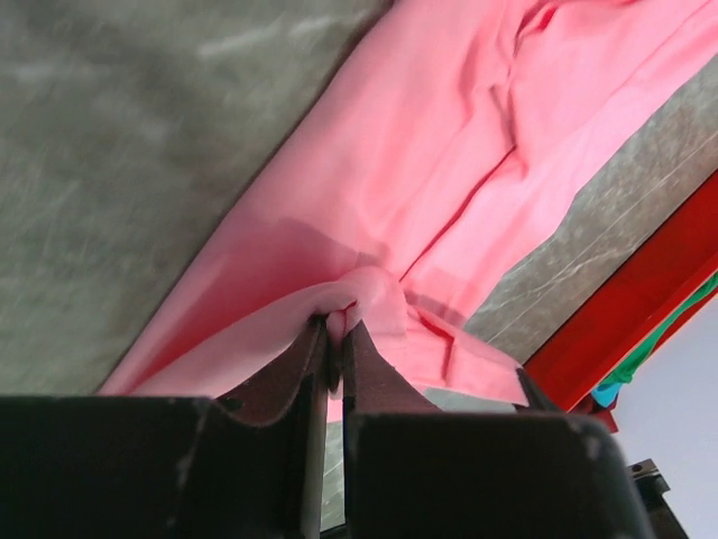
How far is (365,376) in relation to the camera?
0.091 m

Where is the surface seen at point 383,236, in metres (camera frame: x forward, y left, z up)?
(0.210, -0.012, 0.017)

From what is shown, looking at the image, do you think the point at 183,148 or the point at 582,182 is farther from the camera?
the point at 582,182

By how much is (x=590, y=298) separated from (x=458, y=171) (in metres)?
0.430

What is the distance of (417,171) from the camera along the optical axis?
195 millimetres

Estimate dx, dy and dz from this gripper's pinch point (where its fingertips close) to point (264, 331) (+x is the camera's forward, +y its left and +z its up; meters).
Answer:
(0.015, 0.029, -0.004)

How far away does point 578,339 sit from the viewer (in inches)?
21.65

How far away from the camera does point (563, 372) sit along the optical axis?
1.792 feet

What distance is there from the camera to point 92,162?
0.124 m

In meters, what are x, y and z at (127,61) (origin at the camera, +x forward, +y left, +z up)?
(0.114, 0.060, 0.055)

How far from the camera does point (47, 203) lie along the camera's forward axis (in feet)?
0.409

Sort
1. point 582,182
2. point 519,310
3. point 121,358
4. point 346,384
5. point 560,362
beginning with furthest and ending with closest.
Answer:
point 560,362
point 519,310
point 582,182
point 121,358
point 346,384

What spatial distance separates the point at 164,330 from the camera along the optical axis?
0.571ft

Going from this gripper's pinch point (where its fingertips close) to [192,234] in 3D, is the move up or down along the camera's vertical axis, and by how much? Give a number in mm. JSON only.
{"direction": "up", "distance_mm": 32}

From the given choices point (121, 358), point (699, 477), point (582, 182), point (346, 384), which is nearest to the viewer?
point (346, 384)

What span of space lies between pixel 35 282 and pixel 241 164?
75mm

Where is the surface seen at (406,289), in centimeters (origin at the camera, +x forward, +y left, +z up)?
(25.9, -2.9, -1.0)

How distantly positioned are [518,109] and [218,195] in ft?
0.461

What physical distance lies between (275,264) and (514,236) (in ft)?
0.576

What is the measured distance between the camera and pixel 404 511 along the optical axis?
0.029 m

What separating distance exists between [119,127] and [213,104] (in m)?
0.028

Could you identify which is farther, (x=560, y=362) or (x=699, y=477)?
(x=699, y=477)

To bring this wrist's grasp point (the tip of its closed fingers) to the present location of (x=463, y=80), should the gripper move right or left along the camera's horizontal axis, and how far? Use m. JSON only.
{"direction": "right", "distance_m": 0.049}

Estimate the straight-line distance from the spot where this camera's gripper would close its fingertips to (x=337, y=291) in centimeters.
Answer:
1.4

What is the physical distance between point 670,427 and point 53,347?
848 mm

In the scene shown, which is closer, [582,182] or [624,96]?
[624,96]

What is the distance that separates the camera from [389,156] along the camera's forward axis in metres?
0.179
